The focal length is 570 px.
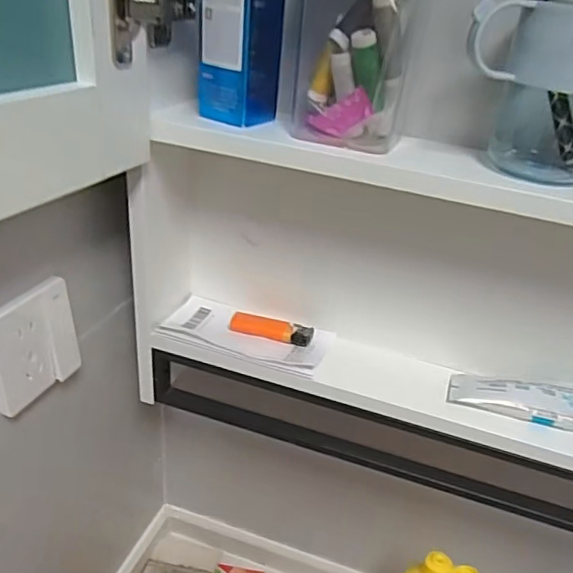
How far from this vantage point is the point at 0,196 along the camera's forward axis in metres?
0.39

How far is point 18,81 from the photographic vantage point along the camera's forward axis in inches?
14.76

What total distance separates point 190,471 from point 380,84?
29.67 inches

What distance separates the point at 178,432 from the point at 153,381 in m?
0.43

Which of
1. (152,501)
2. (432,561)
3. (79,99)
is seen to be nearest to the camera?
(79,99)

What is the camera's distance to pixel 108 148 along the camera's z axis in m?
0.45

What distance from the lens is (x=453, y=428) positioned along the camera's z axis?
48.7cm

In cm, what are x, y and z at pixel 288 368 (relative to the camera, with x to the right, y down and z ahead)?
(0.1, 7.7, 51.3)

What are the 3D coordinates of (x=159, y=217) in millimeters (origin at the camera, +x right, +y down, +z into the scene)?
(-111, -55, 512)

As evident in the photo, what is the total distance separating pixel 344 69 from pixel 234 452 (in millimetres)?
711

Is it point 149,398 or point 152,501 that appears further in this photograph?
point 152,501

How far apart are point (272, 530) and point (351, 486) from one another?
0.549 ft

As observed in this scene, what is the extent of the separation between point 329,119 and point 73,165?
0.623ft

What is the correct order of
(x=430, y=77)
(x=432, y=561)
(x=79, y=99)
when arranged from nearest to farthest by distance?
(x=79, y=99)
(x=430, y=77)
(x=432, y=561)

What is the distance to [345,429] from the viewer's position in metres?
0.64

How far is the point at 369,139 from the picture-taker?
452mm

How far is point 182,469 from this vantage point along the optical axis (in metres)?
0.97

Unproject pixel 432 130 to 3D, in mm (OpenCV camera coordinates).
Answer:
(117, -119, 484)

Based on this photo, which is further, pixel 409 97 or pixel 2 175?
pixel 409 97

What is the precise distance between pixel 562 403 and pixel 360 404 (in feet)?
0.57

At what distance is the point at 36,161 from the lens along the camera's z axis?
16.15 inches

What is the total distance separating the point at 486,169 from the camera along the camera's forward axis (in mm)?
440

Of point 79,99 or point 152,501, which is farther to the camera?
point 152,501
